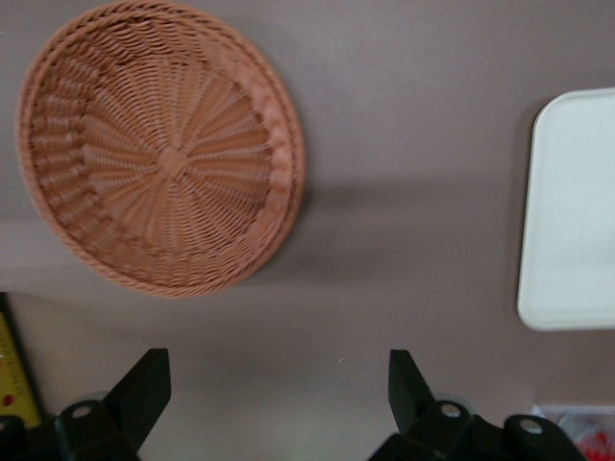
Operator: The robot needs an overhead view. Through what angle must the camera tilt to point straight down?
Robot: 18 deg.
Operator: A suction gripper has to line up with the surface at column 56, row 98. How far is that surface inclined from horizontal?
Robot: 59 deg.
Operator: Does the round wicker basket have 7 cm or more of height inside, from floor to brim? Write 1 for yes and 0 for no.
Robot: 0
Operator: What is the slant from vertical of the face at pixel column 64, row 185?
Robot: 30 deg.
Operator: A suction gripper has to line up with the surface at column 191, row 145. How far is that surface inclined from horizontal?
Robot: 1 deg.
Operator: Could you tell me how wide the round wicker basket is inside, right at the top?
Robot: 27 cm.
